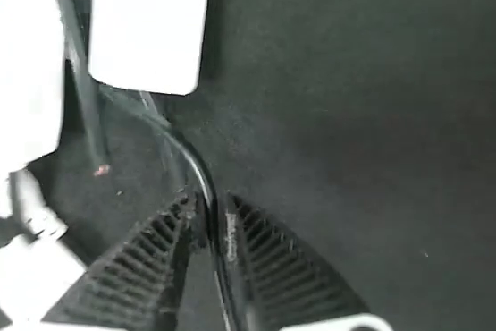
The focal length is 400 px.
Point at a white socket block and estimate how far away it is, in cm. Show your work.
Pixel: (148, 13)
Edge pixels: (91, 10), (204, 19)
Apparent size = sqrt((204 - 91)**2 + (19 - 10)**2) = 113 px
Physical size ~ 3.8 cm
Distance from the camera = focal length * physical size / apparent size = 400 * 3.8 / 113 = 13.5 cm
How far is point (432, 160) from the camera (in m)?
0.154
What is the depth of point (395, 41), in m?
0.141
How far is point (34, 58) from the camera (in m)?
0.141
